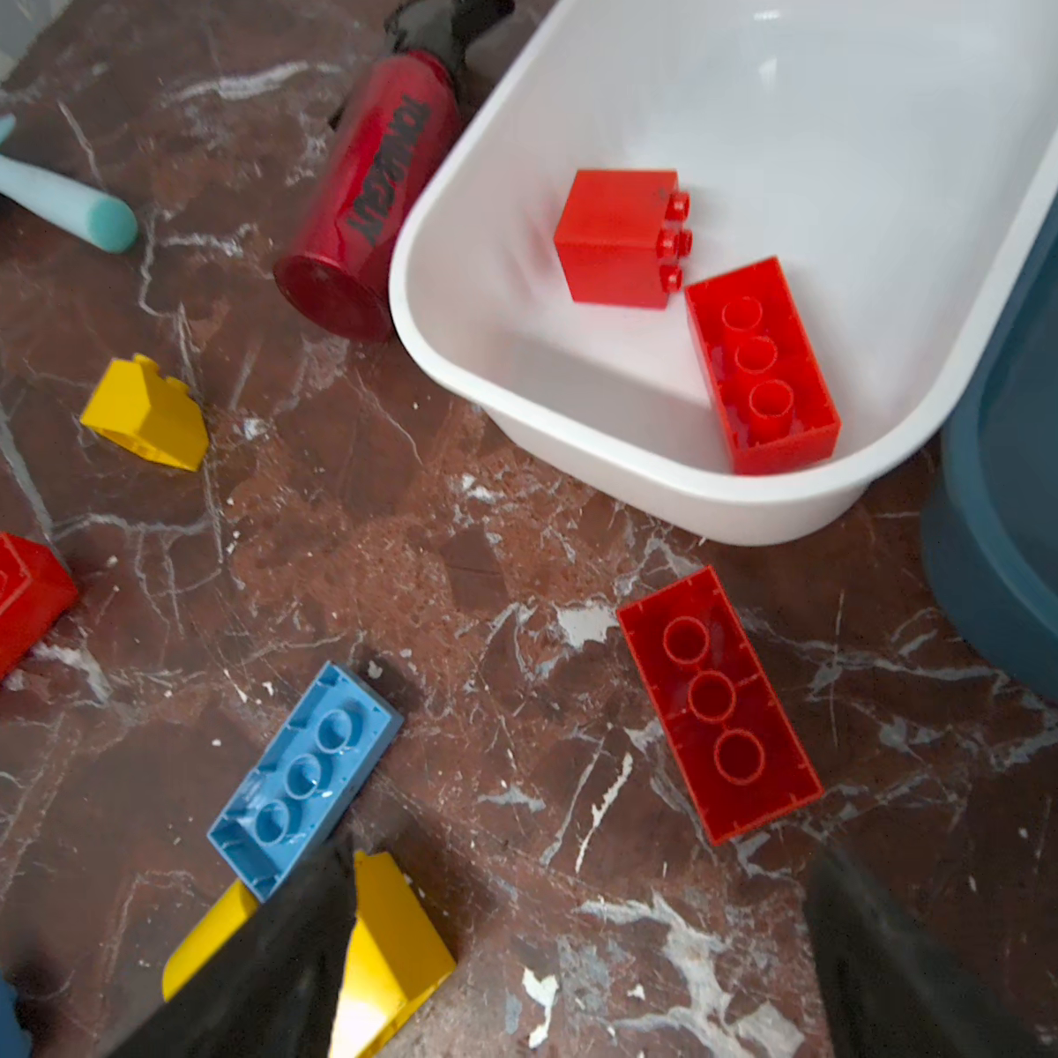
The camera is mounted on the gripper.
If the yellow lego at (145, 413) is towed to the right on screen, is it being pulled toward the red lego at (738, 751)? yes
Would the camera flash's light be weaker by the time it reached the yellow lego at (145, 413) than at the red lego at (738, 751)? yes
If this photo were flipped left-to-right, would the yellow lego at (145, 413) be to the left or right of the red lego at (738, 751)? right
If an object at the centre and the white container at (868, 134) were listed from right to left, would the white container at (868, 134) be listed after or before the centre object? before
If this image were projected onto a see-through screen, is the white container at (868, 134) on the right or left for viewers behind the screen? left
